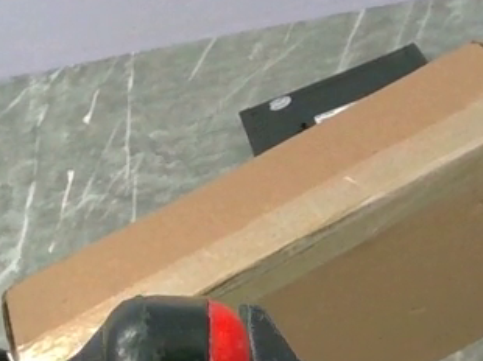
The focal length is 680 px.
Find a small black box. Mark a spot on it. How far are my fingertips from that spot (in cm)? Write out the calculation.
Where the fingertips would meet: pixel (198, 320), depth ≈ 14.9 cm
Small black box: pixel (306, 105), depth ≈ 55.9 cm
Forward = object depth - fingertip depth = 55.9 - 14.9 = 41.0 cm
Right of the fingertips ≈ 7.3 cm
Down from the fingertips ≈ -12.6 cm
Straight-line distance = √(forward² + right² + down²) = √(41.0² + 7.3² + (-12.6)²) = 43.5 cm
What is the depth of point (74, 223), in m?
0.595
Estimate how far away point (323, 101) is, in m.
0.555
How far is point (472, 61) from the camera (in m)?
0.312
